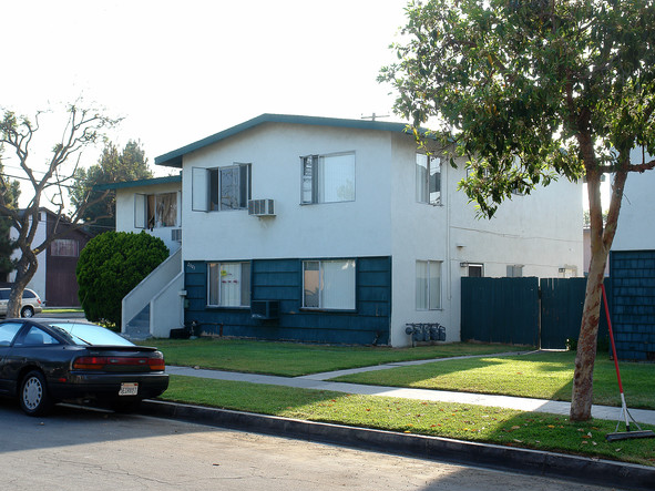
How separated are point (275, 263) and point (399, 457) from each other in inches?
586

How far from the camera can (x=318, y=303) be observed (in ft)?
74.0

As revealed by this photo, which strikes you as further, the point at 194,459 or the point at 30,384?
the point at 30,384

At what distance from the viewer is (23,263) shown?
3471 centimetres

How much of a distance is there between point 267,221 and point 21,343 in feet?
41.4

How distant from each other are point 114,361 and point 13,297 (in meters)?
25.2

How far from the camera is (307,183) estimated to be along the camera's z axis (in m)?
22.9

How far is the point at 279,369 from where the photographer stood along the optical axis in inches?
617

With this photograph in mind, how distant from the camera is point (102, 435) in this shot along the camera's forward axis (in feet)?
32.1

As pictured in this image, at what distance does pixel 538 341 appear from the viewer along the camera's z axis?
21762mm

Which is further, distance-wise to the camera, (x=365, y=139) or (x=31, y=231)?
(x=31, y=231)

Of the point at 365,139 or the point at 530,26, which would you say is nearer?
the point at 530,26

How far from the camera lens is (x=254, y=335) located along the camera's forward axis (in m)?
24.0

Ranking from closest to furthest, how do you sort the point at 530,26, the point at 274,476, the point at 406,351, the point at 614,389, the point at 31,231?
1. the point at 274,476
2. the point at 530,26
3. the point at 614,389
4. the point at 406,351
5. the point at 31,231

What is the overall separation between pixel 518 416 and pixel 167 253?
19023mm

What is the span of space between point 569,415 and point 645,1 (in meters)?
5.08

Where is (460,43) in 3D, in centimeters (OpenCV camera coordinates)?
(175, -265, 1048)

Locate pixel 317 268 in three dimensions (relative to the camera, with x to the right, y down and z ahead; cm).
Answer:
(-28, 66, 2269)

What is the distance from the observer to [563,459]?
812cm

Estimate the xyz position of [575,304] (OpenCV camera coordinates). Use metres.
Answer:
(6.52, 1.54, 21.00)

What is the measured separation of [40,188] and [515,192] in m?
20.5

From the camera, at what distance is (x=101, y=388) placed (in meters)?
10.9

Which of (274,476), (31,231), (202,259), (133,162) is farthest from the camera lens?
(133,162)
